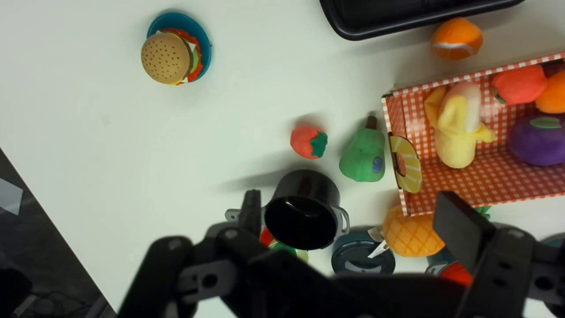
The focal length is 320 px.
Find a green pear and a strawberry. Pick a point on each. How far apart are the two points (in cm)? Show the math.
Green pear: pixel (364, 154), depth ≈ 46.6 cm
Strawberry: pixel (307, 142), depth ≈ 47.9 cm
Gap across the image ≈ 8.2 cm
Depth gap = 47.9 − 46.6 = 1.3 cm
Straight-line distance = √(gap across the image² + depth gap²) = √(8.2² + 1.3²) = 8.3 cm
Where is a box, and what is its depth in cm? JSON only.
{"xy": [499, 183], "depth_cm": 44.0}
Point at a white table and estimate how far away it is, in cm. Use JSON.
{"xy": [110, 132], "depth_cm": 58.5}
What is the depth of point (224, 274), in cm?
11.5
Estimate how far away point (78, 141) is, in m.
0.605
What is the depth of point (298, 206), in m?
0.585
